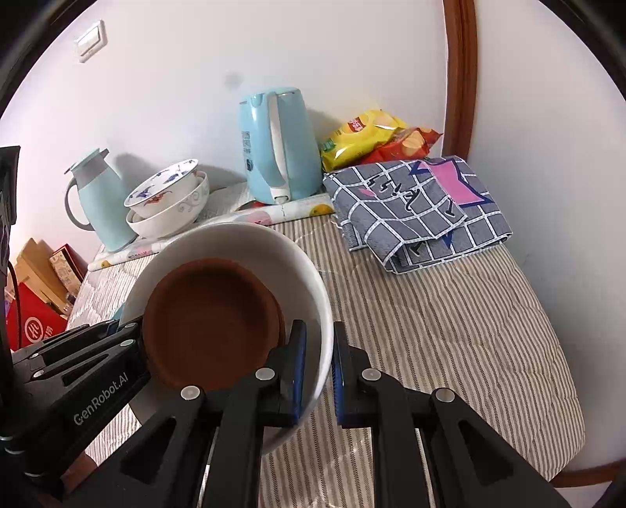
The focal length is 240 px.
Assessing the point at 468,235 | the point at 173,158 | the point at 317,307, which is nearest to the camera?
the point at 317,307

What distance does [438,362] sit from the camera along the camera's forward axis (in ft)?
0.734

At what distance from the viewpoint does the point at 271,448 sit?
7.4cm

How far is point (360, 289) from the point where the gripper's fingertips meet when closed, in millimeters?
177

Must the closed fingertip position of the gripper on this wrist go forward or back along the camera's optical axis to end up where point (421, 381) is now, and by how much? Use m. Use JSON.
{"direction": "forward", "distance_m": 0.086}

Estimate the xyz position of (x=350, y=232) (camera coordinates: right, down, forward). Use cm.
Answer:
(4.5, -4.8, 33.4)

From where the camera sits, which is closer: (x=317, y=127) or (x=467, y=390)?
(x=467, y=390)

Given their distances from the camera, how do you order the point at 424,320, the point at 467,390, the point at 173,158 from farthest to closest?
the point at 173,158 > the point at 424,320 > the point at 467,390

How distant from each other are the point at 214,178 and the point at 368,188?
0.375 metres

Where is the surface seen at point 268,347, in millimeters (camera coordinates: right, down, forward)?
(-23, 38, 107)

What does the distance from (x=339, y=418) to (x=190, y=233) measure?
0.120 metres

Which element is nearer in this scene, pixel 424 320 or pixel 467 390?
pixel 467 390

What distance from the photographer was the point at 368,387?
7.2 centimetres

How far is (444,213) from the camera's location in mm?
322

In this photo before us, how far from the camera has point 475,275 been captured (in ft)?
0.952

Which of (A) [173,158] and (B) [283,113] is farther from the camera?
(A) [173,158]

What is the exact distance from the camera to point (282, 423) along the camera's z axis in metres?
0.065

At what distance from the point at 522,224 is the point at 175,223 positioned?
0.680m

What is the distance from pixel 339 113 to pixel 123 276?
0.572 m

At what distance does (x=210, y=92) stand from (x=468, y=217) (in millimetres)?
539

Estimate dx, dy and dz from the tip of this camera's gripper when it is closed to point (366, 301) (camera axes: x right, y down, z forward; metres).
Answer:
(0.057, 0.006, 0.158)

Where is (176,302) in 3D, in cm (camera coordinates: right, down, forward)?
(-7.6, 1.9, 11.2)

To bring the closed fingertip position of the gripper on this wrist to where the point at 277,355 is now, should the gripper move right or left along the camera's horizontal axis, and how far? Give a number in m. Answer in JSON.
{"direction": "left", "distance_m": 0.017}

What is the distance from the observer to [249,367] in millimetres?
110

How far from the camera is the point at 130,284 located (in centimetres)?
35.6

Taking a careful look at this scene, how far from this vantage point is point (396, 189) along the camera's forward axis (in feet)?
1.116

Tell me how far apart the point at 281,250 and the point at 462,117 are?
1.943 feet
